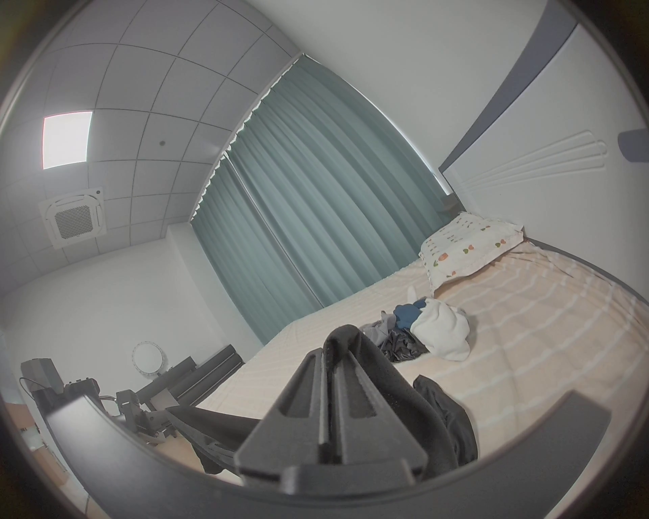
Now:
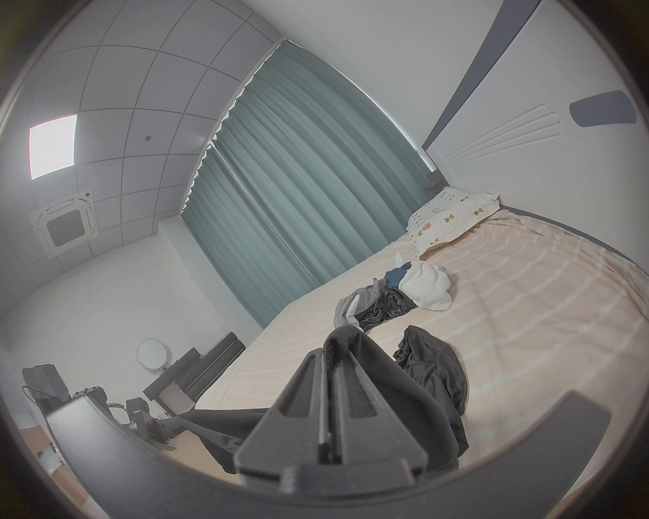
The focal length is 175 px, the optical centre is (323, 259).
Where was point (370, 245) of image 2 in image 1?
[379, 269]
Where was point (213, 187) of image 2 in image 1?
[224, 197]
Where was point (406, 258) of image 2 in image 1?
[418, 291]
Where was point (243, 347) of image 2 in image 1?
[241, 361]
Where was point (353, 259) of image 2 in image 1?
[361, 282]
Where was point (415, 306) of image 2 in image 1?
[427, 352]
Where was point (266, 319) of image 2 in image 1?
[268, 336]
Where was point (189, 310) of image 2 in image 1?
[189, 318]
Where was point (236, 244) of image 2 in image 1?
[242, 256]
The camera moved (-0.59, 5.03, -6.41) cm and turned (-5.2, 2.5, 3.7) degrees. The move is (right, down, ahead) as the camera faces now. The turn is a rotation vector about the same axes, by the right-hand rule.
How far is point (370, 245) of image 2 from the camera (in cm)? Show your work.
Match in image 1: (379, 269)
Lens distortion: small
Without the rotation = (379, 269) rotated by (5.2, -2.5, -3.7) degrees = (371, 250)
Shift in y = 250 - 245 = 5 px, too small to triangulate
Depth ≈ 177.5 cm
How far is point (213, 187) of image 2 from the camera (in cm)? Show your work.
Match in image 1: (224, 197)
Lens distortion: too large to triangulate
Depth ≈ 223.1 cm
